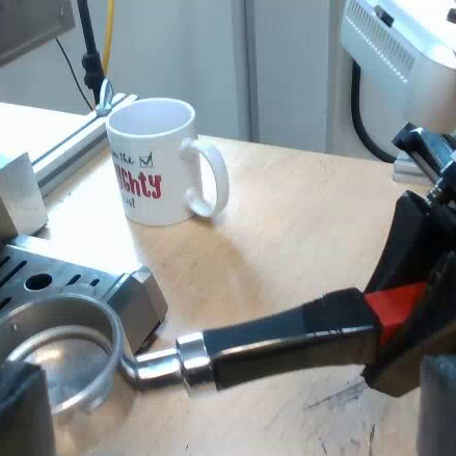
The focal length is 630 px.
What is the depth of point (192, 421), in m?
0.41
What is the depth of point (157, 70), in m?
1.35
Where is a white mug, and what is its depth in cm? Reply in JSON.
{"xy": [157, 148], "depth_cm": 54.2}
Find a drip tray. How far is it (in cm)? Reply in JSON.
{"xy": [21, 274], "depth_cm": 45.4}
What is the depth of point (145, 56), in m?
1.35
